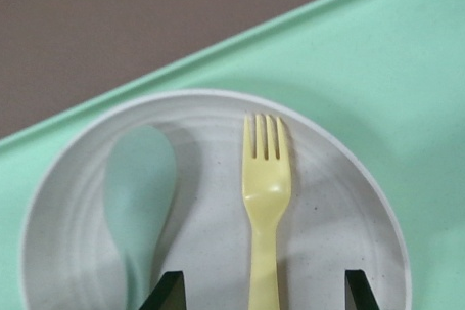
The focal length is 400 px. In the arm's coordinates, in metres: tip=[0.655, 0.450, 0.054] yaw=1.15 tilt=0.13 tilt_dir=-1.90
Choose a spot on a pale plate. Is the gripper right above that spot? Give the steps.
Pale plate: at (355, 213)
Going straight down, the gripper lands at: (281, 242)
Offset right in the image ≈ 0.039 m
Offset up in the image ≈ 0.018 m
Image right, in the arm's axes = (cos(yaw), sin(yaw)) = (cos(1.15), sin(1.15)) = (0.408, 0.913)
Image up, in the arm's axes = (-sin(yaw), cos(yaw)) = (-0.913, 0.408)
Move = offset right · image right + offset up · image up = 0.039 · (0.408, 0.913) + 0.018 · (-0.913, 0.408) = (-0.001, 0.043) m
Goal = tip + move = (0.655, 0.450) + (-0.001, 0.043) = (0.654, 0.493) m
Distance to move = √((-0.001)² + 0.043²) = 0.043 m
Lined up (within 0.02 m)? 0.043 ≥ 0.02, so no
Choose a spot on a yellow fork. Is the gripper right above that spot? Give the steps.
Yellow fork: at (266, 223)
Going straight down, the gripper lands at: (281, 242)
Offset right in the image ≈ -0.007 m
Offset up in the image ≈ 0.012 m
Image right, in the arm's axes = (cos(yaw), sin(yaw)) = (cos(1.15), sin(1.15)) = (0.408, 0.913)
Image up, in the arm's axes = (-sin(yaw), cos(yaw)) = (-0.913, 0.408)
Move = offset right · image right + offset up · image up = -0.007 · (0.408, 0.913) + 0.012 · (-0.913, 0.408) = (-0.014, -0.001) m
Goal = tip + move = (0.655, 0.450) + (-0.014, -0.001) = (0.641, 0.449) m
Distance to move = √((-0.014)² + (-0.001)²) = 0.014 m
Lined up (within 0.02 m)? 0.014 < 0.02, so yes
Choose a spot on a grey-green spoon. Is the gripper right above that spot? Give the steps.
Grey-green spoon: at (140, 191)
Going straight down, the gripper lands at: (281, 242)
Offset right in the image ≈ -0.065 m
Offset up in the image ≈ 0.032 m
Image right, in the arm's axes = (cos(yaw), sin(yaw)) = (cos(1.15), sin(1.15)) = (0.408, 0.913)
Image up, in the arm's axes = (-sin(yaw), cos(yaw)) = (-0.913, 0.408)
Move = offset right · image right + offset up · image up = -0.065 · (0.408, 0.913) + 0.032 · (-0.913, 0.408) = (-0.056, -0.046) m
Goal = tip + move = (0.655, 0.450) + (-0.056, -0.046) = (0.599, 0.404) m
Distance to move = √((-0.056)² + (-0.046)²) = 0.072 m
Lined up (within 0.02 m)? 0.072 ≥ 0.02, so no
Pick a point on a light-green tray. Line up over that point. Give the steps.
Light-green tray: at (453, 88)
Going straight down, the gripper lands at: (281, 242)
Offset right in the image ≈ 0.087 m
Offset up in the image ≈ 0.080 m
Image right, in the arm's axes = (cos(yaw), sin(yaw)) = (cos(1.15), sin(1.15)) = (0.408, 0.913)
Image up, in the arm's axes = (-sin(yaw), cos(yaw)) = (-0.913, 0.408)
Move = offset right · image right + offset up · image up = 0.087 · (0.408, 0.913) + 0.080 · (-0.913, 0.408) = (-0.038, 0.112) m
Goal = tip + move = (0.655, 0.450) + (-0.038, 0.112) = (0.617, 0.562) m
Distance to move = √((-0.038)² + 0.112²) = 0.118 m
Lined up before the move (within 0.02 m)? 0.118 ≥ 0.02, so no
